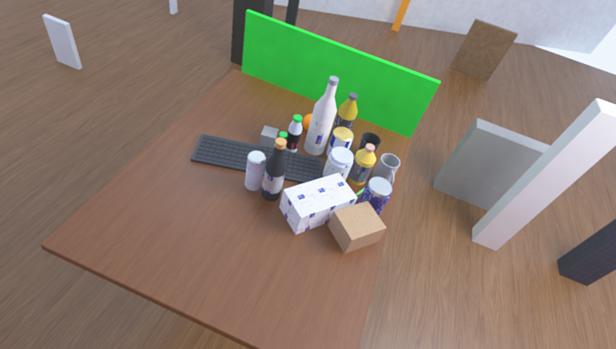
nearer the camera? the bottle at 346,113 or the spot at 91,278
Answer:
The bottle at 346,113.
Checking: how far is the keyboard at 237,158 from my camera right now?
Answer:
Around 1.19 meters.
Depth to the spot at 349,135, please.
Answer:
Around 1.25 meters.
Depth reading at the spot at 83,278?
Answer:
Around 1.61 meters.
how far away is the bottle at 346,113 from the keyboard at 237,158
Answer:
Around 0.41 meters.
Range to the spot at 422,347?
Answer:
Around 1.71 meters.
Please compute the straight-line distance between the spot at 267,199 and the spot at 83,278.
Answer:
Around 1.08 meters.
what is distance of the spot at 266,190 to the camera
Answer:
Around 1.09 meters.
